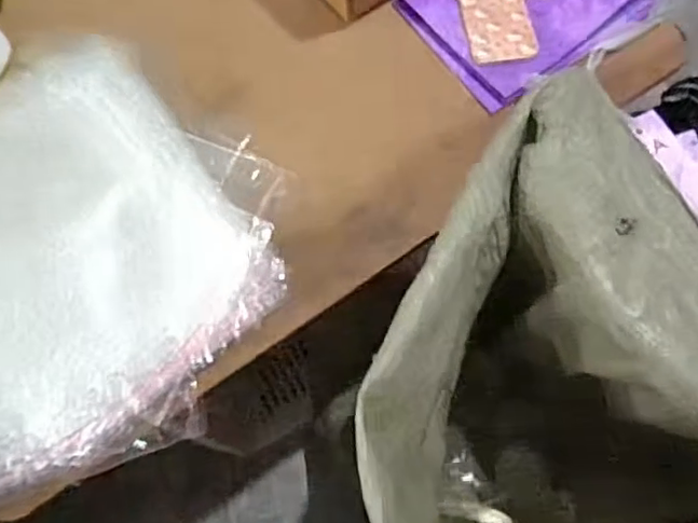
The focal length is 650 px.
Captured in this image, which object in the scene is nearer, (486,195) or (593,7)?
(486,195)

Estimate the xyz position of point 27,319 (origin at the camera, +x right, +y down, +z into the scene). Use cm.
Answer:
(-32.6, 5.9, 67.4)

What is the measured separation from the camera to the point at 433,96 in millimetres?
786

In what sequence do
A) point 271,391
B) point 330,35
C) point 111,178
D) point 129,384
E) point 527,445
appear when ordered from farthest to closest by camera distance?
point 271,391, point 527,445, point 330,35, point 111,178, point 129,384

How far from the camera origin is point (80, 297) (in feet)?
2.248

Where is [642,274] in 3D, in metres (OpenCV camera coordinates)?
(0.280, 0.012, 0.610)

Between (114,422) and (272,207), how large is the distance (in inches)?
11.05

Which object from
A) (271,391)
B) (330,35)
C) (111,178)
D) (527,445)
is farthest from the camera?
(271,391)

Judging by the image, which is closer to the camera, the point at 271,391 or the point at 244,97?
the point at 244,97

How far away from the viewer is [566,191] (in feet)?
2.105

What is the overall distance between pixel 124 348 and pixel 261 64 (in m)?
0.380

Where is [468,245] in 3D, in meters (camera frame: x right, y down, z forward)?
(0.123, -0.017, 0.658)

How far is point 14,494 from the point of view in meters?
0.629

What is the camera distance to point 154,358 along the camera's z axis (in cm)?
66.7

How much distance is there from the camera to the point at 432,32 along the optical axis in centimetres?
79.0

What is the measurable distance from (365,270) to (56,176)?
35.8cm

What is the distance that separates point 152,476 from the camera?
1.220 meters

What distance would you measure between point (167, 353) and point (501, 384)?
0.609 meters

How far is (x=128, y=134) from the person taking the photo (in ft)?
2.458

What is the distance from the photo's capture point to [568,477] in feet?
3.209

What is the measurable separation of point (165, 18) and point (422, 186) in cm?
39.1

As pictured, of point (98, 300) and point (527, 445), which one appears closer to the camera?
point (98, 300)

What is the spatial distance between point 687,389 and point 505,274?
1.623 feet
